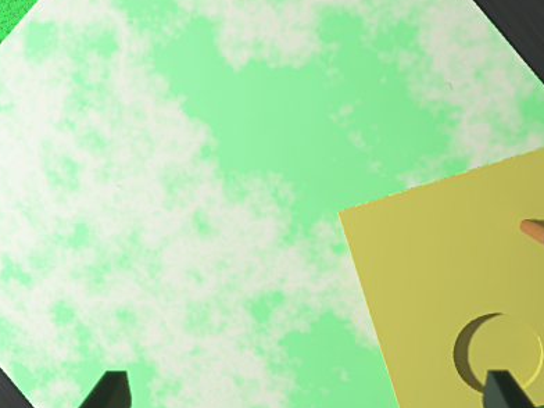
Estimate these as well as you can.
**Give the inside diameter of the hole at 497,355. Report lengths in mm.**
51

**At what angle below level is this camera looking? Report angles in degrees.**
75

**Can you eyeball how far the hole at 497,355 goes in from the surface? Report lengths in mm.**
6

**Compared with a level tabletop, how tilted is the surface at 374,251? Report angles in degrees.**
0

